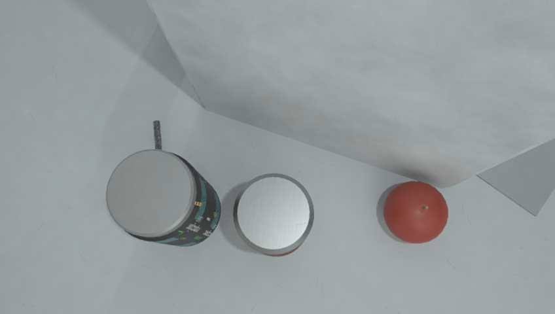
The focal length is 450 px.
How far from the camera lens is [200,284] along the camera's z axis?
1.527ft

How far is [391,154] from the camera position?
429 millimetres

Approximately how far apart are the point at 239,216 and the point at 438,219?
194 millimetres

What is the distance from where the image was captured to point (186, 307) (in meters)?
0.460

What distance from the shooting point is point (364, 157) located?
47.0cm

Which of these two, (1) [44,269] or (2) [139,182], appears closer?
(2) [139,182]

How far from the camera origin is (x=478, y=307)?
0.455 metres

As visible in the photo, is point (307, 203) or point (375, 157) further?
point (375, 157)

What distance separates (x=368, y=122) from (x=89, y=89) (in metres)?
0.331

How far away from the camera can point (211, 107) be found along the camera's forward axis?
493 millimetres

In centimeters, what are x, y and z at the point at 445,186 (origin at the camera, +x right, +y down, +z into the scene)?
(17.6, 3.0, 46.8)

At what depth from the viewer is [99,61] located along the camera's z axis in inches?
20.73

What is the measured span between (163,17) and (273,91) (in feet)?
0.357

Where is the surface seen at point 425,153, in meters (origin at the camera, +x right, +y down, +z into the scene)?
(0.131, -0.003, 0.394)

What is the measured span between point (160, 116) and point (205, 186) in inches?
6.01

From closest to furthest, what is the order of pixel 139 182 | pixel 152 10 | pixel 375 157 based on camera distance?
pixel 152 10 → pixel 139 182 → pixel 375 157

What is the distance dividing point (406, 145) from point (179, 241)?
0.219 meters

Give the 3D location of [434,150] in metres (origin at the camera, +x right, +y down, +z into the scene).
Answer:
(0.133, -0.006, 0.379)

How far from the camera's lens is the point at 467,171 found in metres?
0.402

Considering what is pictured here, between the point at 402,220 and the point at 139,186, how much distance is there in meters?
0.242

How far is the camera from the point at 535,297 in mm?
456

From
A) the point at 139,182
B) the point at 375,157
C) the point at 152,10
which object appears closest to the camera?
the point at 152,10
